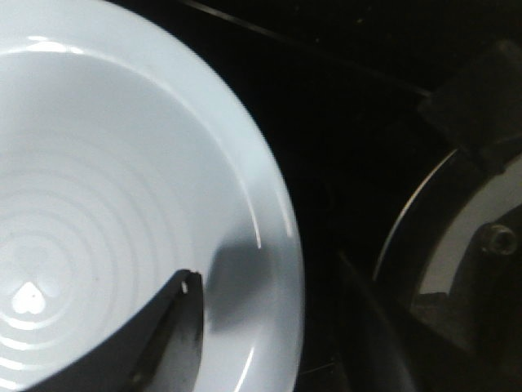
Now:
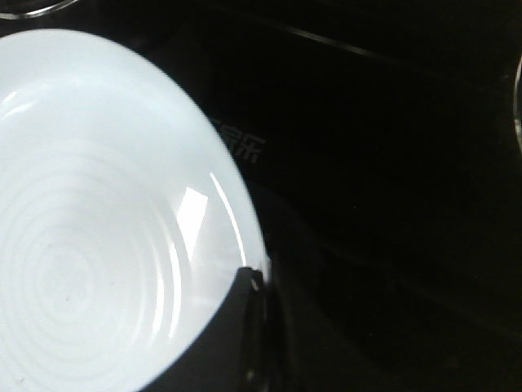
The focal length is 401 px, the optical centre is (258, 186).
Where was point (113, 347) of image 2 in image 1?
out of view
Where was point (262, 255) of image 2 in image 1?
moved
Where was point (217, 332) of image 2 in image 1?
on the gripper
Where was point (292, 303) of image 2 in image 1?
on the gripper
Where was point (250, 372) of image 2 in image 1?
on the gripper
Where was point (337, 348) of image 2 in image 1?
on the gripper
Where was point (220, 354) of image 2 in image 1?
on the gripper
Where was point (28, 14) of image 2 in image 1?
out of view
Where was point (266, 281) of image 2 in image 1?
on the gripper
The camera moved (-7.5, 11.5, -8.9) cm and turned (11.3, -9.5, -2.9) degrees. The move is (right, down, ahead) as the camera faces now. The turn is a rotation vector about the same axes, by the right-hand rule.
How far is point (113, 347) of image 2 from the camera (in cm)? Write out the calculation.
In image 1: out of view, so can't triangulate
Estimated depth ≈ 14.2 cm
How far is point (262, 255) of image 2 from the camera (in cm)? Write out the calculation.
In image 1: it moved, so can't triangulate
Estimated depth ≈ 11.8 cm
